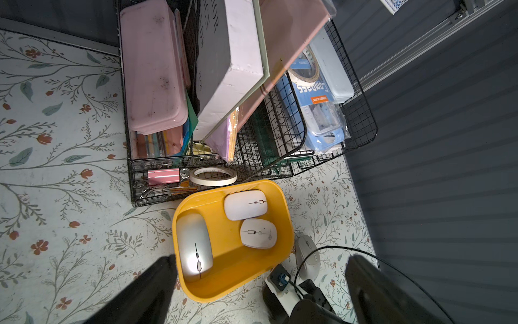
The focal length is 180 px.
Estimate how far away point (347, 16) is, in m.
0.47
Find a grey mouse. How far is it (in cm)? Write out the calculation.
Position in the image: (195, 249)
Opposite edges: (178, 250), (210, 244)
Span in the image = sqrt((210 - 178)**2 + (250 - 244)**2) = 33 px
True span ~ 5.5 cm
Distance from the camera = focal length * true span / span in the image = 180 * 5.5 / 33 = 30.0 cm
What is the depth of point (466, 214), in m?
0.50
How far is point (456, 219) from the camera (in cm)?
52.1
